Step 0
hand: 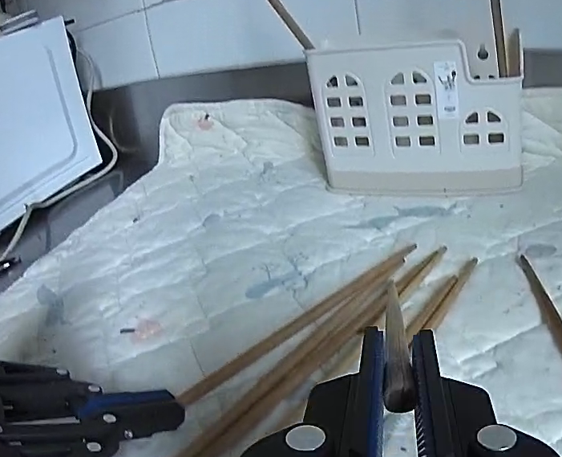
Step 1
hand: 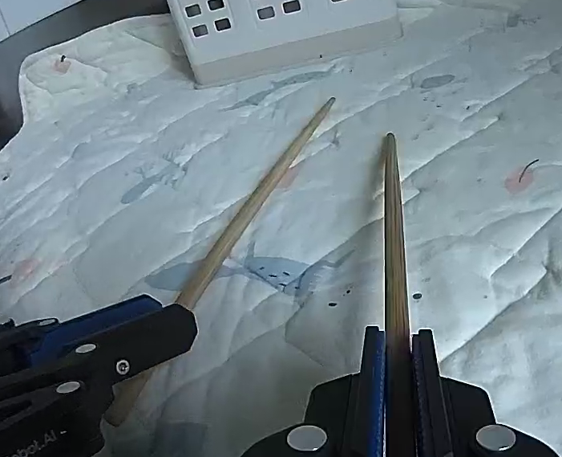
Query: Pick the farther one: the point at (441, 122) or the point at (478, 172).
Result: point at (441, 122)
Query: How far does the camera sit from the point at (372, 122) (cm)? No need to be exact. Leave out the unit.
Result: 29
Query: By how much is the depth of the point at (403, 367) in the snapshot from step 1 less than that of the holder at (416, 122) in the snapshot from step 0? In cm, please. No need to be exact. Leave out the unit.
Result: 29
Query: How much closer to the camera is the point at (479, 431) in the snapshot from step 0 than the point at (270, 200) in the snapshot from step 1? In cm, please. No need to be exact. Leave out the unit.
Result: 18
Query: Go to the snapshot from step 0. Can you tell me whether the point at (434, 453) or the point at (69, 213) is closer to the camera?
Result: point at (434, 453)
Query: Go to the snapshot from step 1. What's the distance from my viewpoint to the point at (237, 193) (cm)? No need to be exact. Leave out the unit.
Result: 27
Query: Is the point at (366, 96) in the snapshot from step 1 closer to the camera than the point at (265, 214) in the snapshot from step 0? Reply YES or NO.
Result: YES
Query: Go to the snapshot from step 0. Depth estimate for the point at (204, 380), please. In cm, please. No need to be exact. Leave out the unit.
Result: 30
